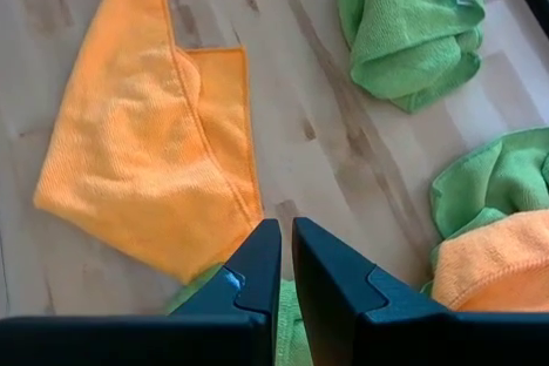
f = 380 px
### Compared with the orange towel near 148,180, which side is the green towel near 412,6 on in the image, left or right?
right

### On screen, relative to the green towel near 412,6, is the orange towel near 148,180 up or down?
down

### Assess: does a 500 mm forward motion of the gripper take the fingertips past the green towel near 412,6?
yes

